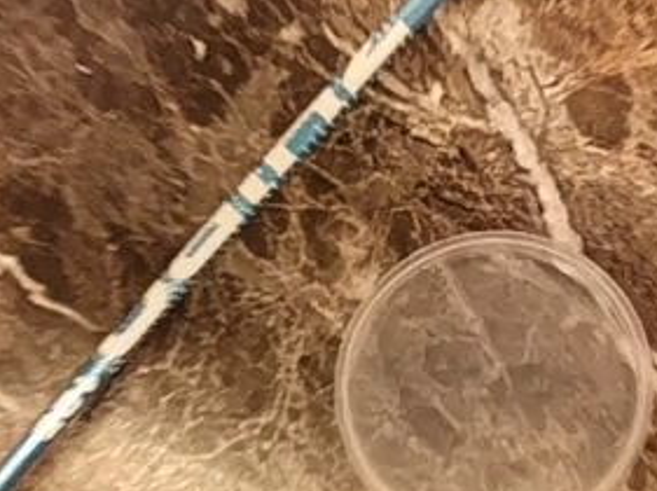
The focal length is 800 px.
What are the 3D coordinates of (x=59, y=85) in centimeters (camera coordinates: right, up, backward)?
(-7.5, 4.4, -21.2)

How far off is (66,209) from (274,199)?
0.196 ft

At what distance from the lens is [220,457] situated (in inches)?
7.58

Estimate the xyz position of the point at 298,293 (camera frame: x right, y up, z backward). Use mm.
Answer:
(-7, -11, -190)

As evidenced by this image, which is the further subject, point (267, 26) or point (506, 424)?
point (267, 26)

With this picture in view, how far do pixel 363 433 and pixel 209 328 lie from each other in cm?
4.6

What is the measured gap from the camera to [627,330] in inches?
6.66

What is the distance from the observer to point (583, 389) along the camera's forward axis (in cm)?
17.1

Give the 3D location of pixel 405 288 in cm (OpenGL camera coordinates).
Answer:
(1.8, -1.0, -18.3)

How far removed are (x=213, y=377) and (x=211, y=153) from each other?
5.6 cm

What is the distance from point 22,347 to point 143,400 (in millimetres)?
41

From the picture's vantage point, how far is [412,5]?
6.87 inches

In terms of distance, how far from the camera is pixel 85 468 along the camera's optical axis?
20.2cm

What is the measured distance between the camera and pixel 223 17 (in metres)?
0.200

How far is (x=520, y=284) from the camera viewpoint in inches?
6.94

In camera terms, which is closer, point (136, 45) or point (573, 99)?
point (573, 99)

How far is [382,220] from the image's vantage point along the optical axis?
186 mm

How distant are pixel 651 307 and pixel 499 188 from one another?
4.4cm

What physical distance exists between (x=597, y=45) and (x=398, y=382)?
0.090 m

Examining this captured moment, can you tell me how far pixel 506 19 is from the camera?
18.0 cm

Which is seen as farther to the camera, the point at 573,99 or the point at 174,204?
the point at 174,204
